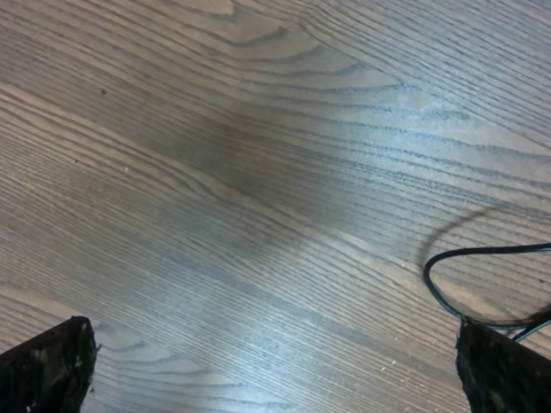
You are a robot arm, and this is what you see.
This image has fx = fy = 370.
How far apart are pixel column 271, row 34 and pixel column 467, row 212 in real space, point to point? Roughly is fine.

198 millimetres.

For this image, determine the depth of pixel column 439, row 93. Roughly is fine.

266 millimetres.

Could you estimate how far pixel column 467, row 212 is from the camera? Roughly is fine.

283 millimetres.

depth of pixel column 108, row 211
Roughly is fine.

307 millimetres.

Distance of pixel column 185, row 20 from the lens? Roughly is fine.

271 millimetres.

